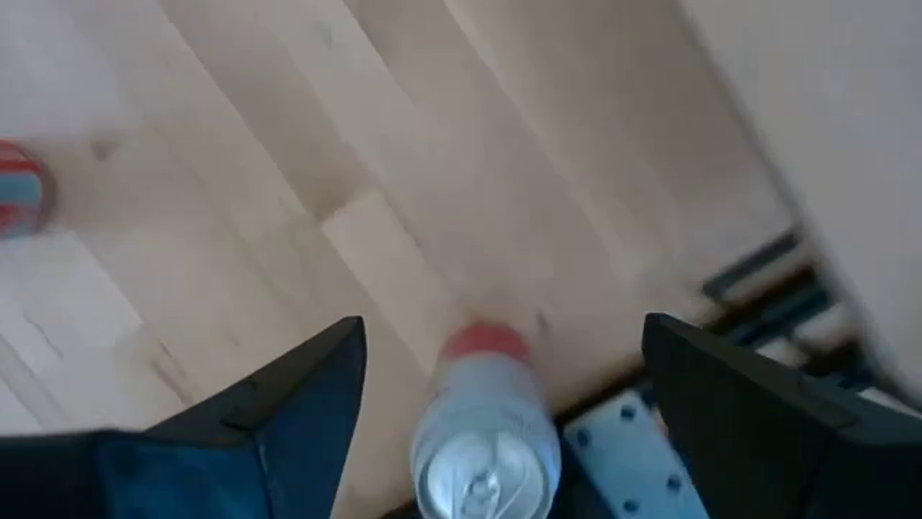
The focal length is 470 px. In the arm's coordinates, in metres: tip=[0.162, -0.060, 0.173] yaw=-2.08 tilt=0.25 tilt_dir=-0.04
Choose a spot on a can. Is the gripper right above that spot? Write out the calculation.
Can: pixel (23, 178)
Going straight down, the gripper lands at: (511, 253)
Offset right in the image ~ -0.292 m
Offset up in the image ~ 0.043 m
Image right, in the arm's axes = (cos(yaw), sin(yaw)) = (cos(-2.08), sin(-2.08)) = (-0.487, -0.873)
Image up, in the arm's axes = (-sin(yaw), cos(yaw)) = (0.873, -0.487)
Move = offset right * image right + offset up * image up = -0.292 * (-0.487, -0.873) + 0.043 * (0.873, -0.487) = (0.180, 0.234) m
Goal = tip + move = (0.162, -0.060) + (0.180, 0.234) = (0.342, 0.174) m
Distance to move = sqrt(0.180**2 + 0.234**2) = 0.295 m
Lined up (within 0.02 m)? 0.295 >= 0.02, so no
